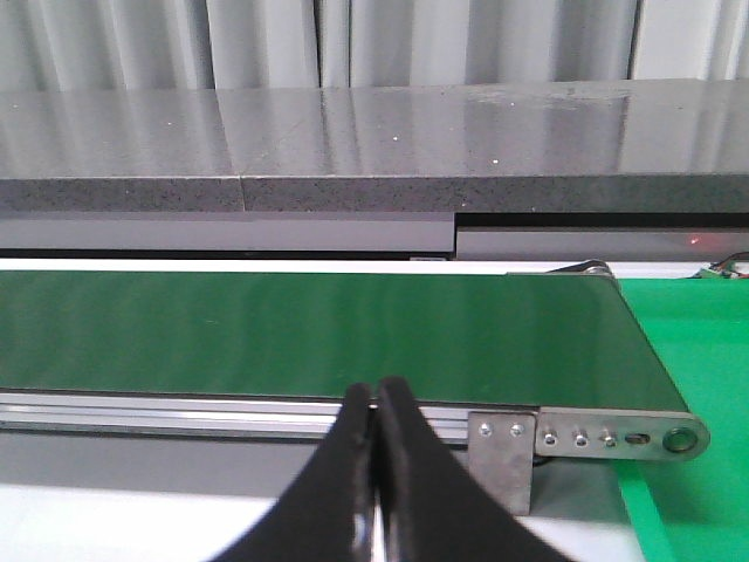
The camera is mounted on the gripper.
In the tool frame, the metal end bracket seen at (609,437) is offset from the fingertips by 11.3 cm to the right, 10.4 cm down and 13.4 cm forward.
